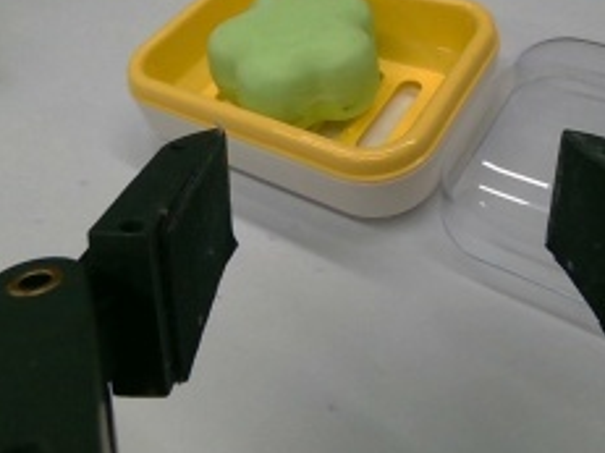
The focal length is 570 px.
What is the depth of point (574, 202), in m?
0.090
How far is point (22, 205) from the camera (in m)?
0.232
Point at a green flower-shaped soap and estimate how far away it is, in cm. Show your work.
Position in the image: (294, 51)
Endpoints: (208, 57), (378, 57)
Size in the image = 378 − 208 = 170 px
True size ≈ 6.2 cm
Distance = focal length × true size / size in the image = 570 × 6.2 / 170 = 20.8 cm
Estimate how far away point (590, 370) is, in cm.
15.5
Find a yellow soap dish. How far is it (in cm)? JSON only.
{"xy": [184, 51], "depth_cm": 24.1}
